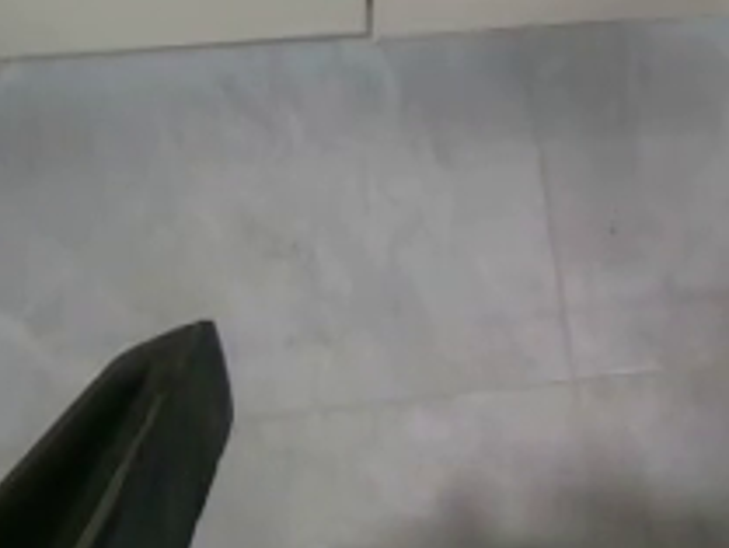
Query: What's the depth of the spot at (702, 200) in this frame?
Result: Around 0.858 m
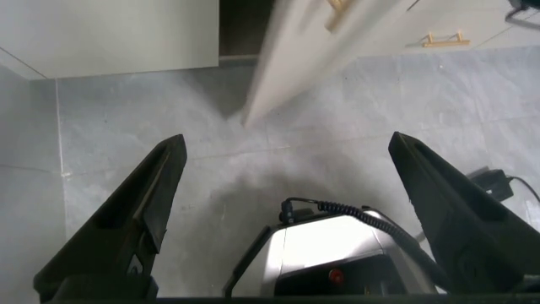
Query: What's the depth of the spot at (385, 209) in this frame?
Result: Around 0.880 m
